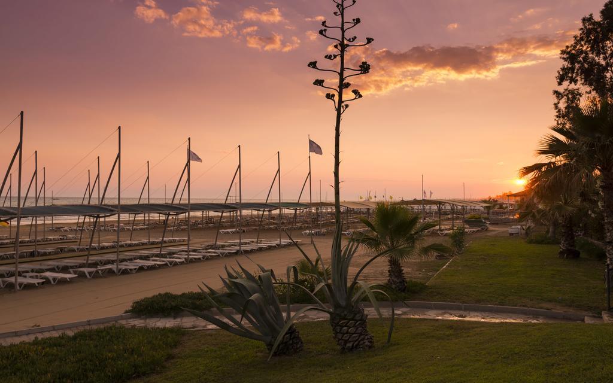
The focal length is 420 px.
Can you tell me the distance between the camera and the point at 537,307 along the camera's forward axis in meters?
9.95

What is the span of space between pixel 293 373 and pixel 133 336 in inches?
151

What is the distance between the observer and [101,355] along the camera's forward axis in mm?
7047

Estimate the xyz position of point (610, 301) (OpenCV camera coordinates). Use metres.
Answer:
(7.15, 2.59, 9.83)

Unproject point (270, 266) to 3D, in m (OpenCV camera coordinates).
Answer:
(-1.68, 3.49, 19.42)

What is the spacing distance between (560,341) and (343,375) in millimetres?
2984

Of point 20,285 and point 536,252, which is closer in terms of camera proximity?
point 20,285

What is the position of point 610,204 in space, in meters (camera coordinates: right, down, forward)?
(7.56, 0.33, 10.38)

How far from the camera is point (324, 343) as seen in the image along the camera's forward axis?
24.9ft

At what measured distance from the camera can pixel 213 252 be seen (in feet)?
78.0

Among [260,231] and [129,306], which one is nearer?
[129,306]

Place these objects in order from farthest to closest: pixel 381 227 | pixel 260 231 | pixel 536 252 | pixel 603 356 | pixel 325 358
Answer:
pixel 260 231, pixel 536 252, pixel 381 227, pixel 325 358, pixel 603 356

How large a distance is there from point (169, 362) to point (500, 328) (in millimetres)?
5720

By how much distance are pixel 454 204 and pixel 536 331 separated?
104 ft

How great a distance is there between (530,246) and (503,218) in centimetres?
2609

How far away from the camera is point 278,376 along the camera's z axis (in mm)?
6023

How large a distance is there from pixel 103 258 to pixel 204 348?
568 inches

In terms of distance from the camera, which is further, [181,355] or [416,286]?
[416,286]

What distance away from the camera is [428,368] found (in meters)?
5.37

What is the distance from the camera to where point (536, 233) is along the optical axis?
88.0 feet

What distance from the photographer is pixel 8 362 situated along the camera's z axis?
22.2 ft

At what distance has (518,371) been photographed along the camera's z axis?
191 inches

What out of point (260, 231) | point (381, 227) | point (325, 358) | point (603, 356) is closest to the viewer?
point (603, 356)
